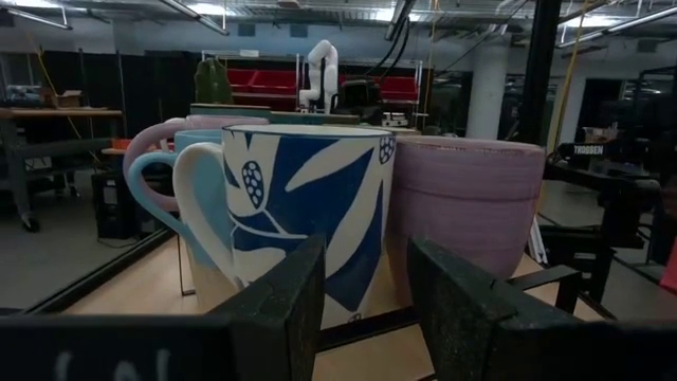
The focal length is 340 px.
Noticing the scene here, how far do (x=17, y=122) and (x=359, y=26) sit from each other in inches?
159.90

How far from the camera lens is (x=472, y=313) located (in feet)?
0.218

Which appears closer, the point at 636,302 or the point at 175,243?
the point at 175,243

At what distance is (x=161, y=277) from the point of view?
0.524 m

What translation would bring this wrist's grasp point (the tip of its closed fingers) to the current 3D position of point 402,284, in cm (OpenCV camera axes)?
(2.5, 3.2, 8.5)

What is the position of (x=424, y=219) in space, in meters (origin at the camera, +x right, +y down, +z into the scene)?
(0.042, 0.013, 0.172)

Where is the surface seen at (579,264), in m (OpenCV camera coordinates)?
(0.540, 0.159, 0.769)

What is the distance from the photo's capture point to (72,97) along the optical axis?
3403mm

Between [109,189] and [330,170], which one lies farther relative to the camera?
[109,189]

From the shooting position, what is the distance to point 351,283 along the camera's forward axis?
0.159 m

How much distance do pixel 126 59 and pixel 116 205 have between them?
7.271 ft

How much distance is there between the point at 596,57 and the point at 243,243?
19.861 ft

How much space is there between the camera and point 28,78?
12.781 ft

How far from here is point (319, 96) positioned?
2.876 m

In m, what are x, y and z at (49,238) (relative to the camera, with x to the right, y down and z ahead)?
(-2.335, 0.360, 2.712)

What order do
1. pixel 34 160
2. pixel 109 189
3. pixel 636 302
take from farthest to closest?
1. pixel 34 160
2. pixel 109 189
3. pixel 636 302

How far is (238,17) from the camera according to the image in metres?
4.703

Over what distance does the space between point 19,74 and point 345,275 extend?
5425 millimetres

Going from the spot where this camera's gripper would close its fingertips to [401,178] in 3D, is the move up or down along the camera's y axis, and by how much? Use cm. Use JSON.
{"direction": "up", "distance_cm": 2.7}

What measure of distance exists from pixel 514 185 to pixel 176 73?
15.373ft

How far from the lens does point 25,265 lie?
226.8 cm

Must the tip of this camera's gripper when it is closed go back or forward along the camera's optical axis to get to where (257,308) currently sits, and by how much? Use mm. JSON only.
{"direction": "back", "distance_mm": 48}

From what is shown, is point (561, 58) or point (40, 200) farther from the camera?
point (561, 58)

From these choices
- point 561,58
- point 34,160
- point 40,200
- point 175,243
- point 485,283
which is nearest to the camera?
point 485,283

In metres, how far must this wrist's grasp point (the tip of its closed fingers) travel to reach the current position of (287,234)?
0.047

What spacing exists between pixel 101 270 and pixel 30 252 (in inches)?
107.03

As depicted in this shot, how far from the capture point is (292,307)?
62mm
